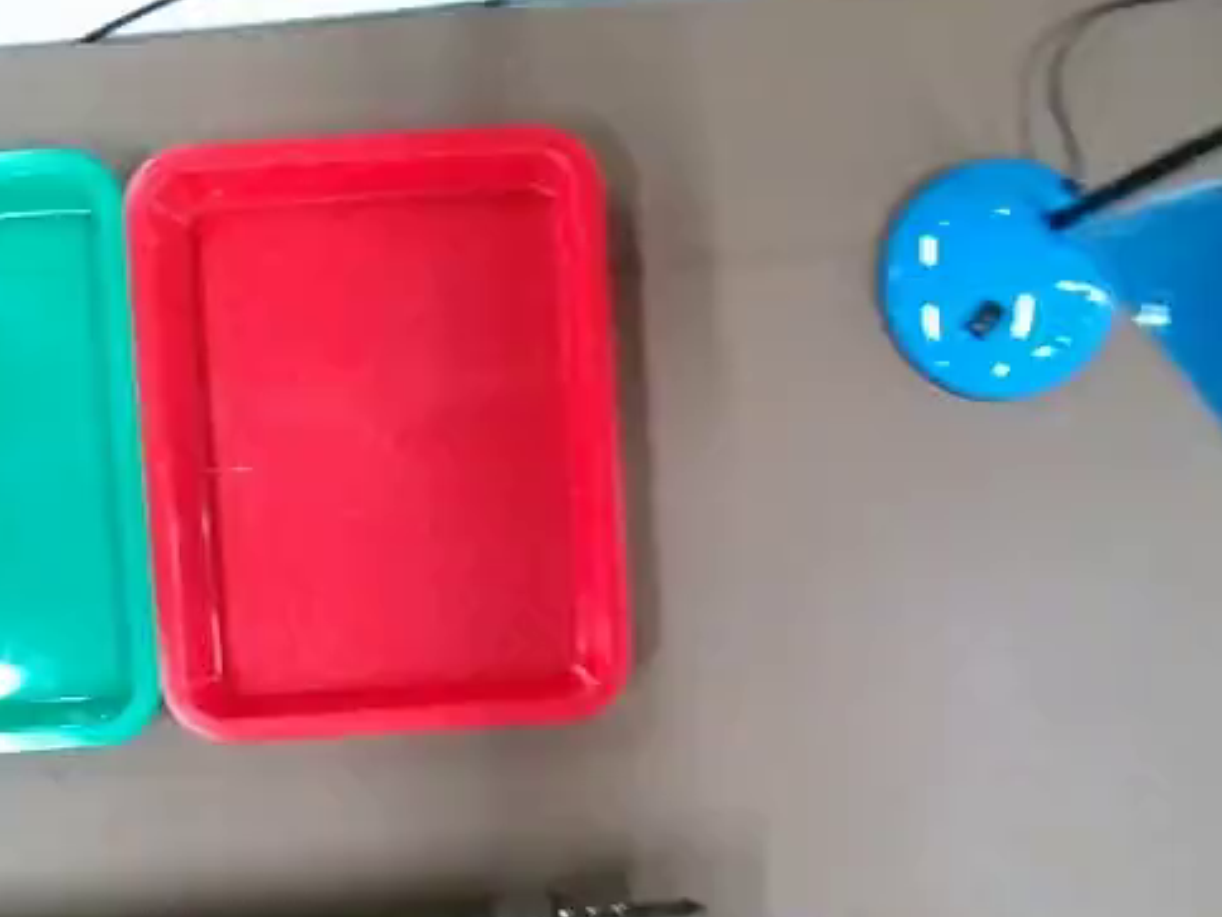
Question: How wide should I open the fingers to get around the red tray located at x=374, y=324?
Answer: 26.0 centimetres

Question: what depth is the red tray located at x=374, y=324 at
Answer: 56.8 centimetres

